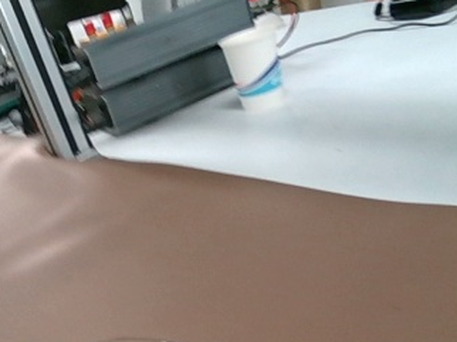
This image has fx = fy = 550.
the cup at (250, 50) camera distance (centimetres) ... 62.6
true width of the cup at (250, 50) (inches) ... 2.3
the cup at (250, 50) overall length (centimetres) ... 9.1
